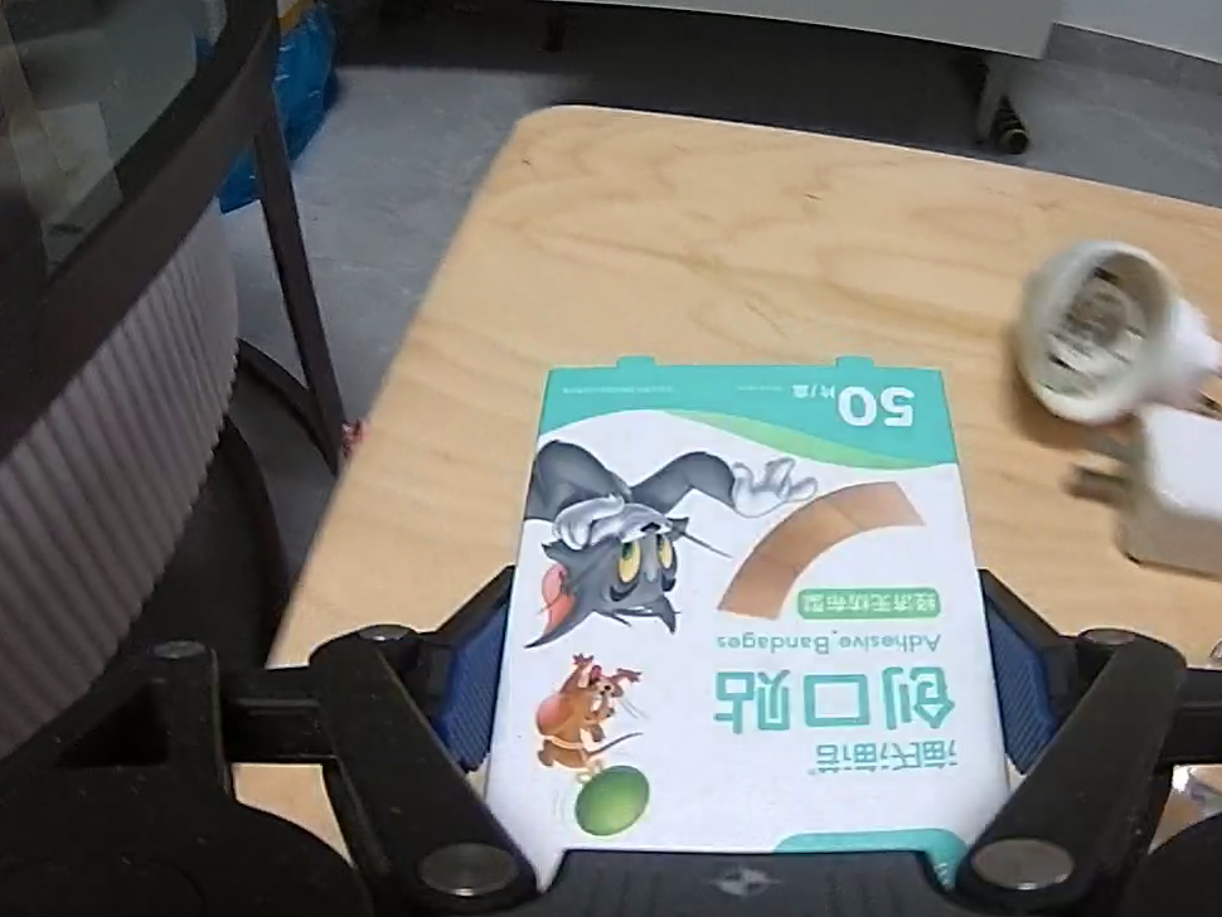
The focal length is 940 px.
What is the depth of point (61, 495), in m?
0.27
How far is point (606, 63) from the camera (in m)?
1.27
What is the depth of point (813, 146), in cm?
40.3
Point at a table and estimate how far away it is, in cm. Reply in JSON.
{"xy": [704, 258], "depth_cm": 33.2}
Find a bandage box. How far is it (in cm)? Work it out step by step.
Position in the image: (742, 598)
Edges: (507, 620), (984, 620)
Span in pixels = 984 - 507 = 477 px
True span ≈ 6.7 cm
Depth = focal length × true span / span in pixels = 940 × 6.7 / 477 = 13.2 cm
